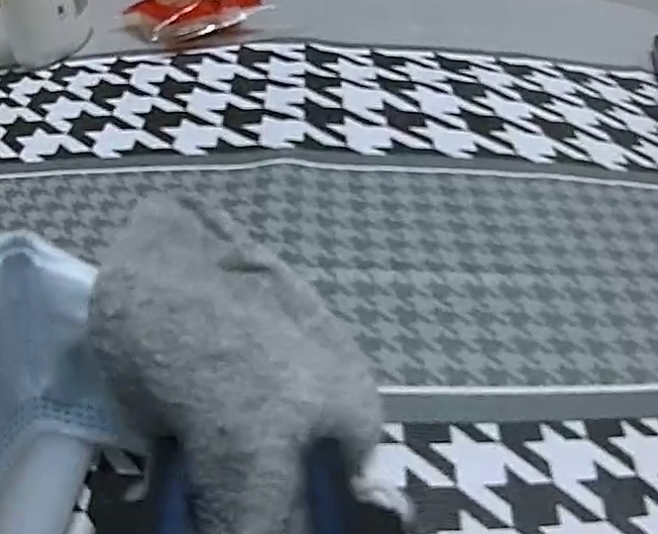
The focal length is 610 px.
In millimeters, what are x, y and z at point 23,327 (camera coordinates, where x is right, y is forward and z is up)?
(-64, 115, -12)

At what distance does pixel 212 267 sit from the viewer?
0.397 ft

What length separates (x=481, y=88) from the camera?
293 mm

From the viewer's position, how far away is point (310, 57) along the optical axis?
314mm

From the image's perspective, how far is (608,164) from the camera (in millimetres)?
245

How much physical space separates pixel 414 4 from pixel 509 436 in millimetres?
336

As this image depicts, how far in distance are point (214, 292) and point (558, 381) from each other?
0.10 m

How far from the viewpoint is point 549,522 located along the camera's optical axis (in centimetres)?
12.6

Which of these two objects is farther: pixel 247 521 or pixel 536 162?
pixel 536 162

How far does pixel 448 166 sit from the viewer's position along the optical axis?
23.6 cm

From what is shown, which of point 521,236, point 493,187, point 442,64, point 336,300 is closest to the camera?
point 336,300

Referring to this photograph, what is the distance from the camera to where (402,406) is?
0.15m

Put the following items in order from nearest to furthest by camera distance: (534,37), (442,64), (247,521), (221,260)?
(247,521), (221,260), (442,64), (534,37)

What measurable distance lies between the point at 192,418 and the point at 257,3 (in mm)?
297

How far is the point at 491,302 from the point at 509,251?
0.03 meters

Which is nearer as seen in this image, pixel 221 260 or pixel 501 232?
pixel 221 260

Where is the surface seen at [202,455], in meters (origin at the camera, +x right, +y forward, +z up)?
(-0.022, 0.104, -0.034)

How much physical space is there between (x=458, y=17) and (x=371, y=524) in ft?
1.19

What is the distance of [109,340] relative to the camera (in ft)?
0.35

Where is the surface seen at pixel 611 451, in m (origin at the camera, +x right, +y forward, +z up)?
(0.074, 0.140, -0.046)

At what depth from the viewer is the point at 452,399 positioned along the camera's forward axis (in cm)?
15.2

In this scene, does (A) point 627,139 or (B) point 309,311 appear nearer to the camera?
(B) point 309,311
